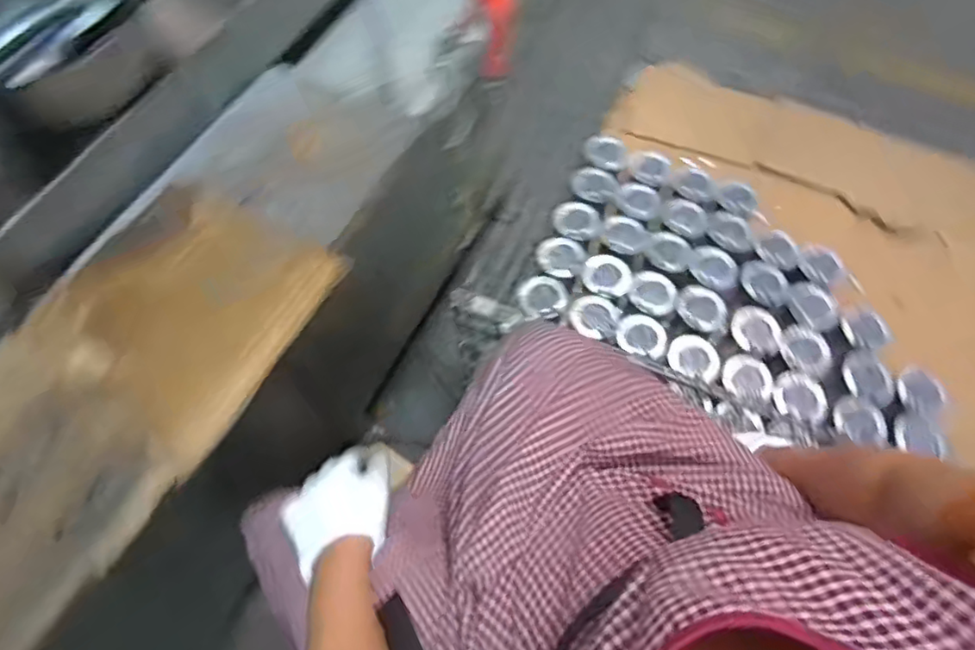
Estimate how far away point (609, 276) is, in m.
1.197
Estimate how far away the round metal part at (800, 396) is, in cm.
105.6
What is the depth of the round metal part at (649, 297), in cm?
118.5
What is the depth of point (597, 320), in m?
1.145
